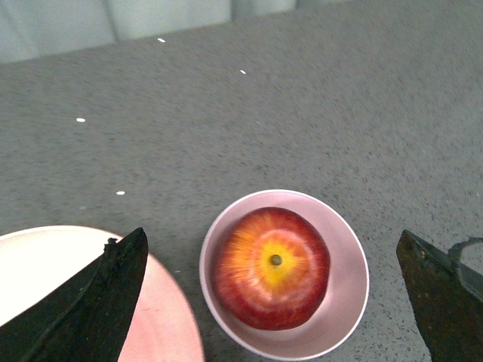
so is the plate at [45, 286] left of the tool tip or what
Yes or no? Yes
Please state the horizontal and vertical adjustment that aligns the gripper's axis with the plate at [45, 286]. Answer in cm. In the gripper's own frame, pointing the fingers straight at the plate at [45, 286] calls for a shift of 15.8 centimeters to the left and 11.2 centimeters down.
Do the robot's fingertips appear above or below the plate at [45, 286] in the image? The robot's fingertips appear above the plate at [45, 286] in the image.
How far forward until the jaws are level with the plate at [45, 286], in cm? Along where the gripper points, the separation between its tips and the plate at [45, 286] is 7.8 centimeters.
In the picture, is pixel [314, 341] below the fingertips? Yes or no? Yes.
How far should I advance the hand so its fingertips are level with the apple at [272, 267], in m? The approach depth from the fingertips to the apple at [272, 267] is about 0.058 meters.
